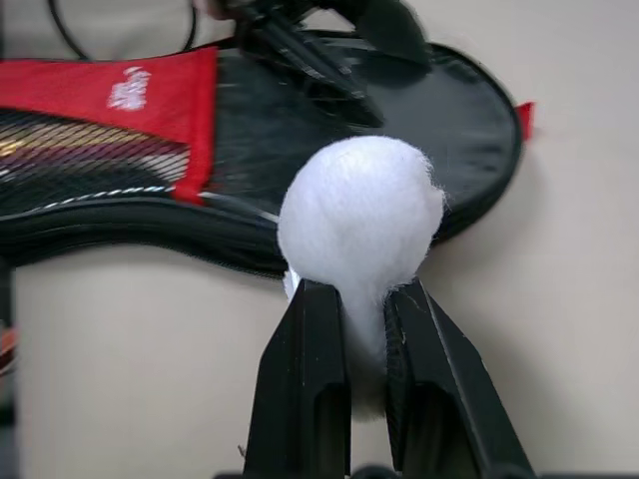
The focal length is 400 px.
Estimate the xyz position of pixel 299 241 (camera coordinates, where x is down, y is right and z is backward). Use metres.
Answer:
(0.000, -0.003, -0.081)

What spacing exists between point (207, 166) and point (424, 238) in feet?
0.384

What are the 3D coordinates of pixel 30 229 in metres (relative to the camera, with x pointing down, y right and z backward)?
(-0.005, -0.121, -0.166)

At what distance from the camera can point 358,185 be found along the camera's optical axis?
0.075m

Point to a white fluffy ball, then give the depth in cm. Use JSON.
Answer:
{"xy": [359, 215], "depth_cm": 7.4}

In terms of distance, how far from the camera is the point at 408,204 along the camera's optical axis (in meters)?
0.076

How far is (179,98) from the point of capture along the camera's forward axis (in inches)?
7.64

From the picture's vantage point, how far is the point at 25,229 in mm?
166

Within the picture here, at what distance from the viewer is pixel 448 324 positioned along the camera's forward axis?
0.224 ft

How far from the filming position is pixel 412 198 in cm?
7.7

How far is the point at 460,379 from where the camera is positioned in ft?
0.201

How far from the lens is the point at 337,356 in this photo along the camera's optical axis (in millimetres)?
63

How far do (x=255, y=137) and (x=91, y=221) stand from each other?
80mm

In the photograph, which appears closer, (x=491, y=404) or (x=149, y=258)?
(x=491, y=404)

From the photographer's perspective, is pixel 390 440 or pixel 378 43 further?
pixel 378 43

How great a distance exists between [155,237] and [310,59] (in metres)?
0.104

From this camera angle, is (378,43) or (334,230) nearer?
(334,230)

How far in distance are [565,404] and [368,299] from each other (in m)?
0.119
